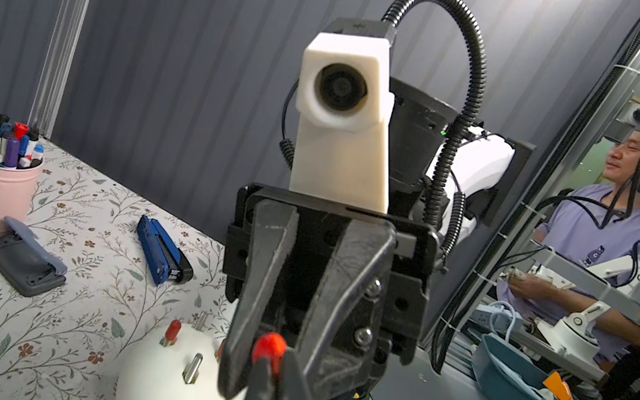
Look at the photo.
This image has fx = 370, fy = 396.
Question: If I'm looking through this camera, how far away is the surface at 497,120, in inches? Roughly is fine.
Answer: 30 in

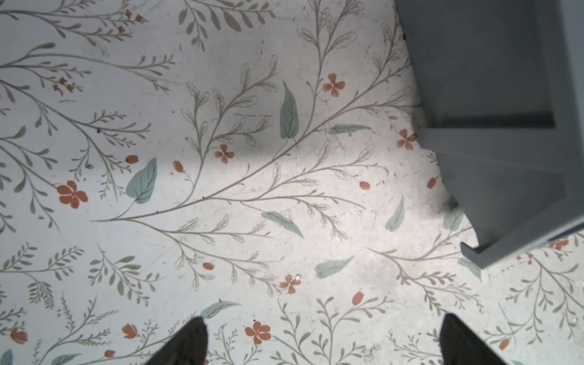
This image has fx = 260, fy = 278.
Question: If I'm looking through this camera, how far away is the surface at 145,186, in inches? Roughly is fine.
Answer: 8 in

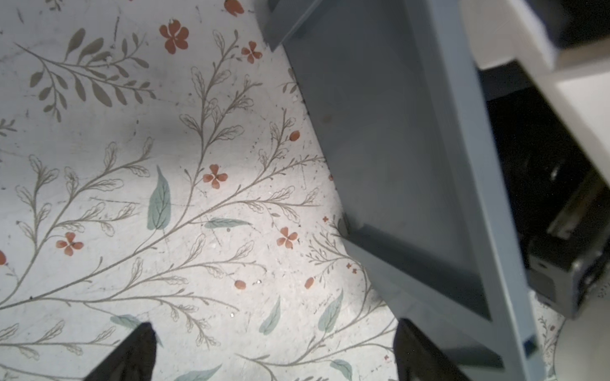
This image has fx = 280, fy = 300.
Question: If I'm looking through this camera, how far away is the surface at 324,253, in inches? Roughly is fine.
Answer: 8 in

